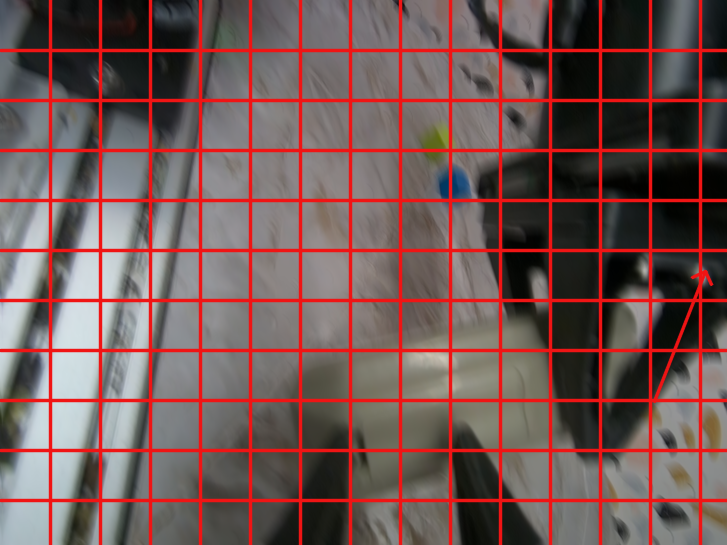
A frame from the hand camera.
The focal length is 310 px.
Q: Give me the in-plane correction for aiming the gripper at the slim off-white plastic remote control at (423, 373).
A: right by 0.7 cm, then up by 1.5 cm
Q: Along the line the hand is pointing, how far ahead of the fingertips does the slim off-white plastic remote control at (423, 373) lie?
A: 1.3 cm
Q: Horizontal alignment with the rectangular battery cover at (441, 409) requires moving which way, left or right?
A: right
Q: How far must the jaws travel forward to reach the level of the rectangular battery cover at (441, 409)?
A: 0.7 cm
